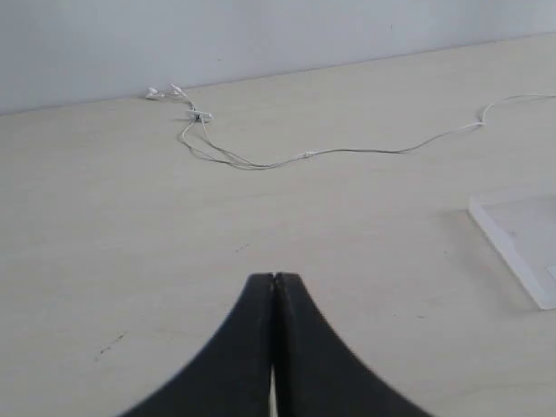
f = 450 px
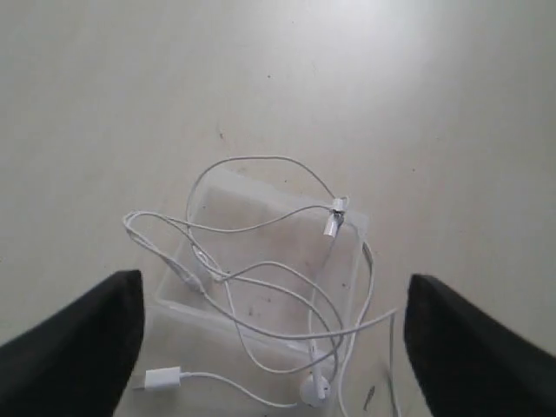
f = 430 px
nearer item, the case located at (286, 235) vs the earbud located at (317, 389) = earbud
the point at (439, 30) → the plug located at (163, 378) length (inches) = 15
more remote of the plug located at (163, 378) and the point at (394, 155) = point at (394, 155)
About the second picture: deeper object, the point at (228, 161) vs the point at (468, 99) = point at (468, 99)
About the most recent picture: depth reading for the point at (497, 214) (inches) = 13
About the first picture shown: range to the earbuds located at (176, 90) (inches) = 25
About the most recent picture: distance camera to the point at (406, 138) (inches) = 13
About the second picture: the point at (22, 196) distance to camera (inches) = 11
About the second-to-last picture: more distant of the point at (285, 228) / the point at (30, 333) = point at (285, 228)
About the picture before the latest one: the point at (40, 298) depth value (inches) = 14
